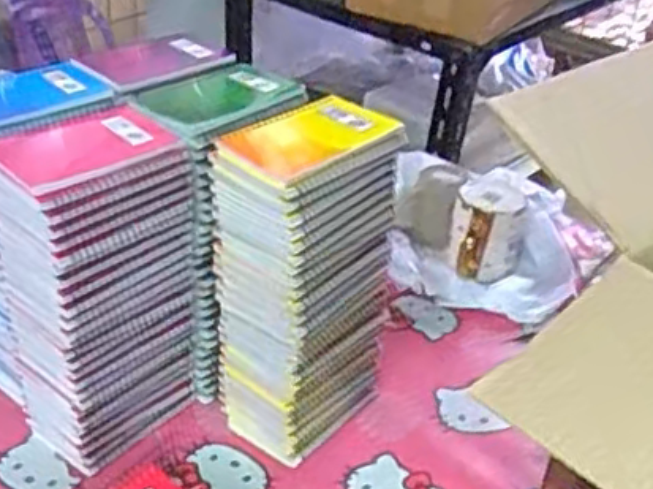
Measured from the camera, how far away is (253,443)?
2.615 feet

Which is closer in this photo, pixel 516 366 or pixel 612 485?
pixel 612 485

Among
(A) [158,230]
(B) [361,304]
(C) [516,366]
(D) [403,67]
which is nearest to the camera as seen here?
(C) [516,366]

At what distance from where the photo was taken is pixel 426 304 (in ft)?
3.215

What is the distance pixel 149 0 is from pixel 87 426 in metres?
0.924

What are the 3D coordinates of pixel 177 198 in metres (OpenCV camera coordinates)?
(-0.118, -0.036, 0.693)

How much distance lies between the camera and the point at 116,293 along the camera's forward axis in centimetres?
69.5

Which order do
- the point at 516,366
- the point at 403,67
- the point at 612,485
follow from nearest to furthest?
the point at 612,485 → the point at 516,366 → the point at 403,67

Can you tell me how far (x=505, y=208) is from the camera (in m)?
0.990

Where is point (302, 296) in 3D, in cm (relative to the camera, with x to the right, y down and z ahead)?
(-1.9, 4.2, 70.0)

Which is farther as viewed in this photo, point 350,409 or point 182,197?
point 350,409

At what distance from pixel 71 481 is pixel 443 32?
82.2 centimetres

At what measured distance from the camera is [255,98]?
0.765 m

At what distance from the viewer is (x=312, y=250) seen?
686 millimetres

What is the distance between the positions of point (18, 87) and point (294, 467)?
0.408m

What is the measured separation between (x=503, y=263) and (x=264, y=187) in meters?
0.464

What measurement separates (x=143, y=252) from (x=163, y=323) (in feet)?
0.288

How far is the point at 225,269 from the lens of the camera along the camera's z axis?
2.413ft

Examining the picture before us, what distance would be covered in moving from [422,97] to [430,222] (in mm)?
495

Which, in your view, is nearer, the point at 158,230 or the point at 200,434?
the point at 158,230

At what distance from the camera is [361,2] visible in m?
1.326

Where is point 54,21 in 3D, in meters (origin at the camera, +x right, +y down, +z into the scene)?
(-0.364, -0.297, 1.172)

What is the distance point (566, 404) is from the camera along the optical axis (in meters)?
0.492
